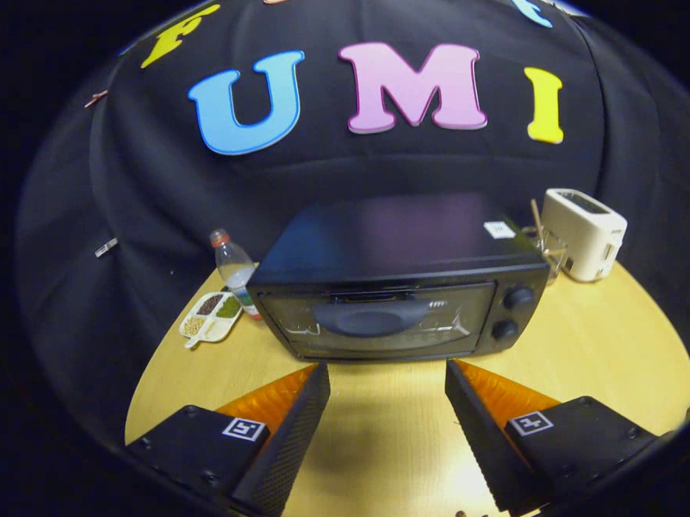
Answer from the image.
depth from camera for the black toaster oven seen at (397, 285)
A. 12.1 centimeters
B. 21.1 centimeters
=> B. 21.1 centimeters
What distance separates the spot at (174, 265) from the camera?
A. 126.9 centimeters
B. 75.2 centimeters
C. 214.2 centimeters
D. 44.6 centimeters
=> B. 75.2 centimeters
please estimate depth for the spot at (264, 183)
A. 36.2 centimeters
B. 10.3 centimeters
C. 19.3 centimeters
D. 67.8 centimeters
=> D. 67.8 centimeters
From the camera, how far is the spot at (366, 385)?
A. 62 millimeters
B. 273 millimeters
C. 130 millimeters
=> B. 273 millimeters
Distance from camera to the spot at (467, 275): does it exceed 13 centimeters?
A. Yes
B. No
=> A. Yes
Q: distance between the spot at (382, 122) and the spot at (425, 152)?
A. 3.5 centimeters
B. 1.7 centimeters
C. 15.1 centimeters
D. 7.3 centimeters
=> C. 15.1 centimeters
